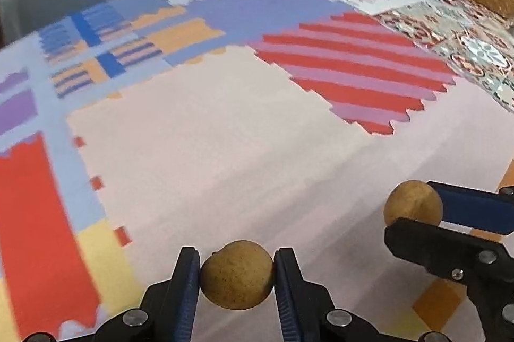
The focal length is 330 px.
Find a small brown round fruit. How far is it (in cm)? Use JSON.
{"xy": [235, 279], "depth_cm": 11.2}
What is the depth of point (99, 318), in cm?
15.6
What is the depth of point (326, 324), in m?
0.08
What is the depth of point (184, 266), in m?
0.10
